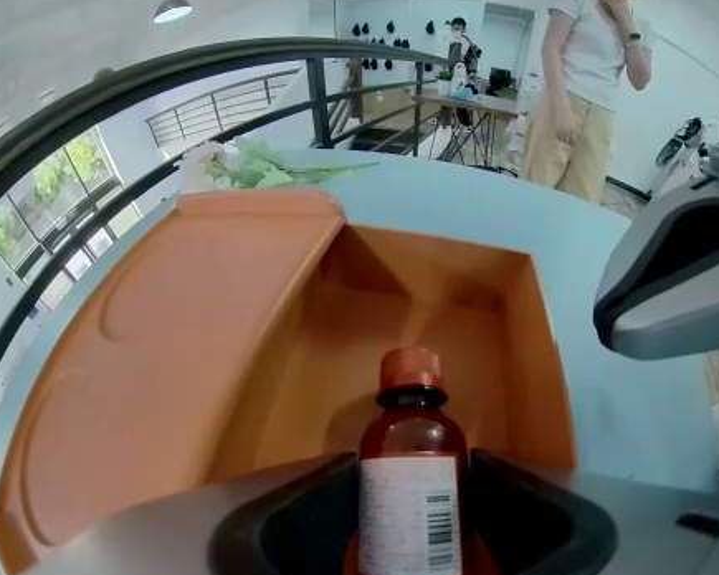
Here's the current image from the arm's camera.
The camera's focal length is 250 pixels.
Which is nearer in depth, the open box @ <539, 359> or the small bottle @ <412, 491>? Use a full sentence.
Looking at the open box @ <539, 359> and the small bottle @ <412, 491>, what sits nearer the lens is the small bottle.
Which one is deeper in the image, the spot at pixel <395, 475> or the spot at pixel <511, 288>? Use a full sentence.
Seen from the camera, of the spot at pixel <511, 288> and the spot at pixel <395, 475> the further one is the spot at pixel <511, 288>.
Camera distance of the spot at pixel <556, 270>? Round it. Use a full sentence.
The spot at pixel <556, 270> is at a depth of 21 cm.
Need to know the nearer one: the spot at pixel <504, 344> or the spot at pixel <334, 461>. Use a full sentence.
Depth-wise, of the spot at pixel <504, 344> and the spot at pixel <334, 461>, the nearer is the spot at pixel <334, 461>.
